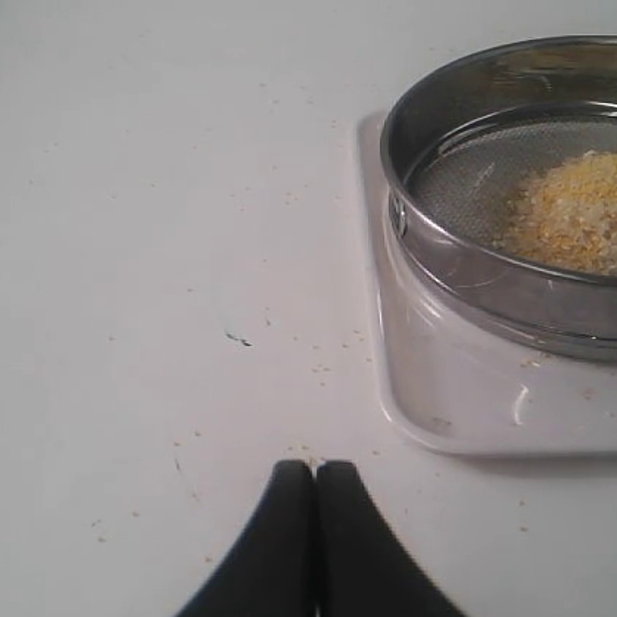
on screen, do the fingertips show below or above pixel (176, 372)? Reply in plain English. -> The fingertips appear below pixel (176, 372) in the shot.
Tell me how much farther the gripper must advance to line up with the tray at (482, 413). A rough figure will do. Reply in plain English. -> 157 millimetres in the pointing direction.
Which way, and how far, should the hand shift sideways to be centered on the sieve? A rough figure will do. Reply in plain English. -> Best guess: 91 millimetres to the right.
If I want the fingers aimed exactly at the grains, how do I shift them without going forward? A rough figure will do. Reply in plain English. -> The offset is 143 millimetres to the right and 0 millimetres up.
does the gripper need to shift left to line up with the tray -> No.
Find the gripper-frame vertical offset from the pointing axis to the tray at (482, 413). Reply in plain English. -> The gripper's vertical error to the tray at (482, 413), expressed in its own frame, is 64 millimetres down.
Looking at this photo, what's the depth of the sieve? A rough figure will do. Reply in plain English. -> Somewhere near 282 millimetres.
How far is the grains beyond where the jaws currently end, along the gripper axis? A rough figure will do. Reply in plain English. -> 232 millimetres forward.
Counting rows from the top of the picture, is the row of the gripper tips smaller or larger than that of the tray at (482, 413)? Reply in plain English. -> The row number is larger for the gripper tips.
